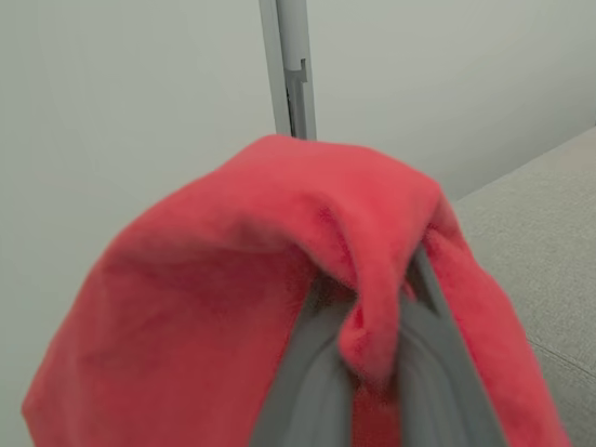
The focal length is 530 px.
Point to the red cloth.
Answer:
[203,344]

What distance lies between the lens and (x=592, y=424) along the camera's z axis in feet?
1.291

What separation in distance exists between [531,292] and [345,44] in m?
0.490

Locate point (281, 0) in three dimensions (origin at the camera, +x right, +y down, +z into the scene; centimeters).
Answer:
(-2.1, -30.2, 71.4)

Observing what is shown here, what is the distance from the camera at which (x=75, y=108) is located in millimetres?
603

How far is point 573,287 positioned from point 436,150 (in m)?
0.595

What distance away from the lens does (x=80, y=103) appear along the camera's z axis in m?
0.605

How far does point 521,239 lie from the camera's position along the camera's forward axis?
543 mm

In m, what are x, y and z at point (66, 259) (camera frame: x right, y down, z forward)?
(-0.259, 0.040, 0.652)

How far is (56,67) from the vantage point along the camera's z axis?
57.8 centimetres

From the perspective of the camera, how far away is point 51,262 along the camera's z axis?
0.643 meters

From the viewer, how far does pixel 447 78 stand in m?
0.966

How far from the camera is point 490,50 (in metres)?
1.013

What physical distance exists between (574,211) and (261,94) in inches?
17.19
